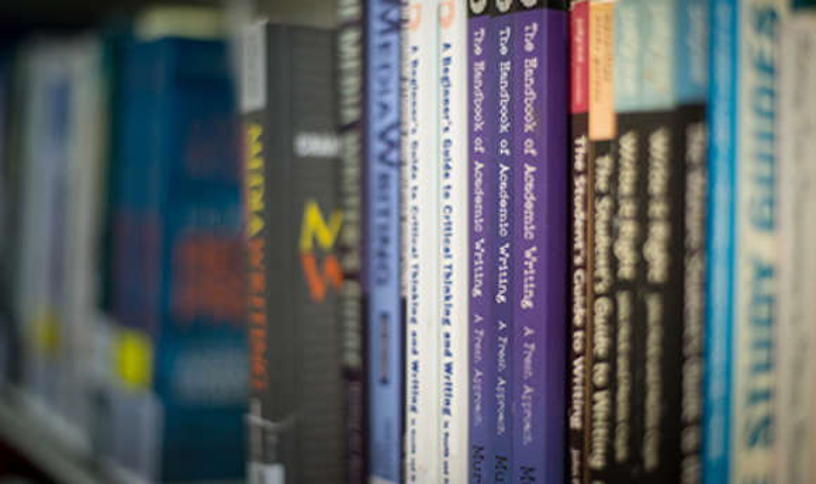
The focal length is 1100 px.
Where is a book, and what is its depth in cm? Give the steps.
Location: (54, 235)
Edges: (59, 41), (59, 438)
Span in the image = 438 - 41 = 397 px
Physical span ≈ 23.5 cm
Depth = focal length · physical span / span in the image = 1100 · 23.5 / 397 = 65.1 cm
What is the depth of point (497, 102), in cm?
42.6
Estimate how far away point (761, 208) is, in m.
0.427
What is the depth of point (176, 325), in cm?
55.2
